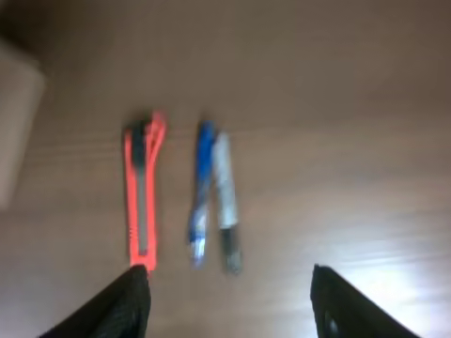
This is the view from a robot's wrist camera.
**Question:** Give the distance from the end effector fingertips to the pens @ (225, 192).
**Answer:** Roughly 21.4 cm.

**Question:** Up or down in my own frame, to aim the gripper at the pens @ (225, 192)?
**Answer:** Down.

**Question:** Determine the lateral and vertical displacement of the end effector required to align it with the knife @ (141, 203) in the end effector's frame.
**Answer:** 9.2 cm to the left / 8.8 cm down.

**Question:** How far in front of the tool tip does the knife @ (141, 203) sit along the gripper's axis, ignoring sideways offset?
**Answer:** Roughly 19.1 cm.

